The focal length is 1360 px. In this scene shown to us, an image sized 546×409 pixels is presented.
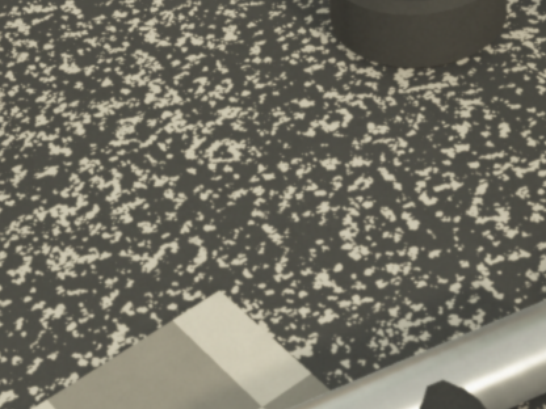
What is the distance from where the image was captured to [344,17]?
0.57 metres

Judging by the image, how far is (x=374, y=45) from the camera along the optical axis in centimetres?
57.0

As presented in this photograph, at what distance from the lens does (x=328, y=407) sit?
1.359 feet

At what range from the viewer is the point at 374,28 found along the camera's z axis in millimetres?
563

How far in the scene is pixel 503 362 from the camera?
0.42 metres

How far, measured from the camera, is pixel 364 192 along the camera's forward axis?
1.718 ft

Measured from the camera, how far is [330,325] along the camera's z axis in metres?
0.48

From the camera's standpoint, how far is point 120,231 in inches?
20.52
